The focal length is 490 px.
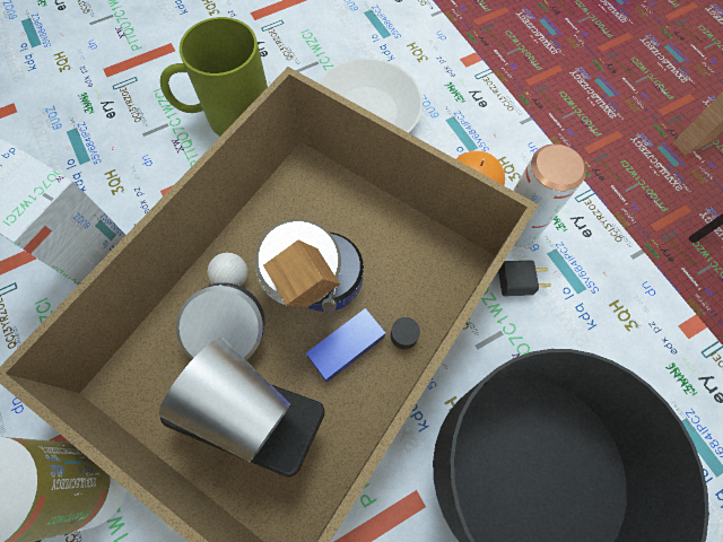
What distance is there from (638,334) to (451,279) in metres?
0.215

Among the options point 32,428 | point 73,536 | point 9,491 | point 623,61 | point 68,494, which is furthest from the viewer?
point 623,61

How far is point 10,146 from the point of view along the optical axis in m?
0.398

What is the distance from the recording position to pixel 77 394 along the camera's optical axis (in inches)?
19.64

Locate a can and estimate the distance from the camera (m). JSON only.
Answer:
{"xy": [220, 320], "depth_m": 0.488}

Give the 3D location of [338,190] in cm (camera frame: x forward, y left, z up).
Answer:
(60.5, 2.9, 10.0)

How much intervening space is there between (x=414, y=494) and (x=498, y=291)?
0.236 meters

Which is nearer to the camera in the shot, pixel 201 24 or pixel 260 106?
pixel 260 106

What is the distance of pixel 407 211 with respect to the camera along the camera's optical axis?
595mm

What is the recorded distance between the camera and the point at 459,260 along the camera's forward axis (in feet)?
1.877

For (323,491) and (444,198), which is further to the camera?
(444,198)

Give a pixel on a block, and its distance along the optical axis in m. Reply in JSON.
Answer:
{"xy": [346, 344], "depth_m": 0.512}

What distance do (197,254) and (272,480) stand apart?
0.851 ft

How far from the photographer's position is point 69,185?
1.268ft

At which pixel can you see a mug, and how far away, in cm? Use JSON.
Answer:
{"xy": [218, 55], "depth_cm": 60.5}

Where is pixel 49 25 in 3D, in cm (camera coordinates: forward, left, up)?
(70.5, 44.9, 35.3)

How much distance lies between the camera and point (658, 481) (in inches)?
17.16

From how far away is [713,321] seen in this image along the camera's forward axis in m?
1.540

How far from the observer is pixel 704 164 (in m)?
1.758

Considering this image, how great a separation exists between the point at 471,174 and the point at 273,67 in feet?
1.179

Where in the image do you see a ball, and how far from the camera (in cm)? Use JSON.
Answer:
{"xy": [227, 269], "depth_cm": 52.0}
